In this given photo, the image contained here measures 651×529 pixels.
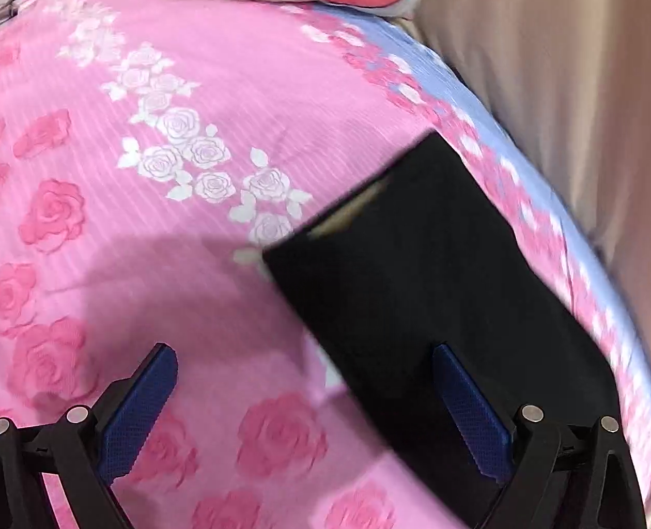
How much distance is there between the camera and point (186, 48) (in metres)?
0.187

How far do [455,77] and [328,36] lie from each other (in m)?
0.226

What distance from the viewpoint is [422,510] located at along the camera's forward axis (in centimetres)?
12.2

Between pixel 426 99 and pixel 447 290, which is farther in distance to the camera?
pixel 426 99

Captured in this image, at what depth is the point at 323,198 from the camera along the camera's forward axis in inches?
6.97

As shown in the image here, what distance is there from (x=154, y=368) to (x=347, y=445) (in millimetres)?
86

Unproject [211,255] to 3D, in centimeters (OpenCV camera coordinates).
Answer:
(-5.0, -0.4, 13.3)

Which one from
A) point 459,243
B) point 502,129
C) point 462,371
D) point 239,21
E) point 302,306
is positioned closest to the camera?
point 462,371

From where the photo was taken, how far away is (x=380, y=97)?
0.879 feet

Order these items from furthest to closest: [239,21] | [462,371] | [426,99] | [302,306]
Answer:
[426,99] → [239,21] → [302,306] → [462,371]

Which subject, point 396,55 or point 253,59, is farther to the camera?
point 396,55

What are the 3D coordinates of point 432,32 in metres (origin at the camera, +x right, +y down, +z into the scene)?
(0.173, -0.355, 0.379)

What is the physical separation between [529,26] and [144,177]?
1.500 feet

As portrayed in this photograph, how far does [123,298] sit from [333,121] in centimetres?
18.1

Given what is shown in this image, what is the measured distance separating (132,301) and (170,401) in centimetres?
4.1

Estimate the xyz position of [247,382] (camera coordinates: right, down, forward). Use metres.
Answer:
(-0.030, 0.047, 0.117)

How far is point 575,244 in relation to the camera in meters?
0.366

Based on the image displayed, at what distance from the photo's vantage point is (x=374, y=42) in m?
0.343

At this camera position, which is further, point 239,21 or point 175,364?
point 239,21

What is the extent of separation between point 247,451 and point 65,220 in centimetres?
12.4

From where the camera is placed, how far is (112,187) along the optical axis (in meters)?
0.122

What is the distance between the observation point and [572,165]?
0.340 metres

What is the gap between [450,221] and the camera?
0.168 meters
